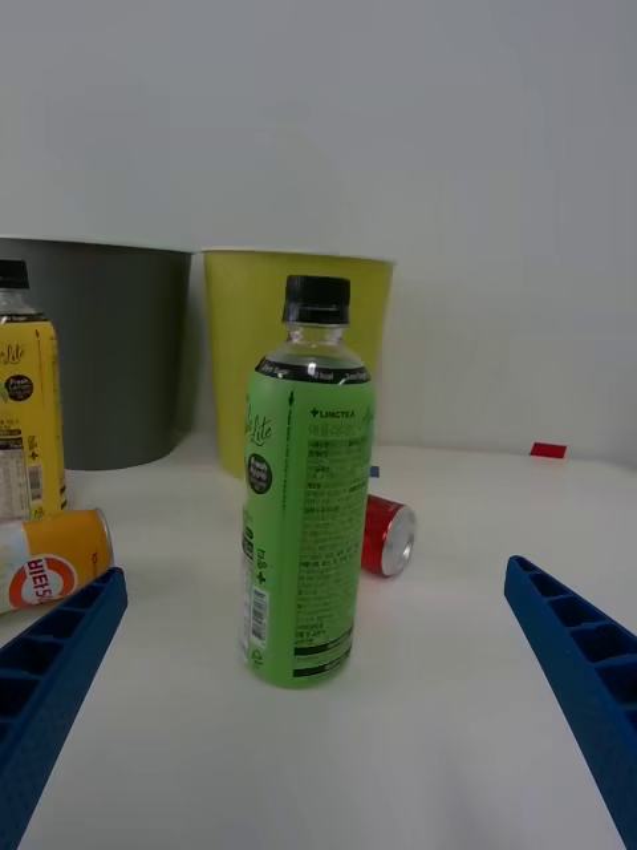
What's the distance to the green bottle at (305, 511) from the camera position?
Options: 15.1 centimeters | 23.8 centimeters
23.8 centimeters
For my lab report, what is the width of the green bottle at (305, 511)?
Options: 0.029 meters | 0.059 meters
0.059 meters
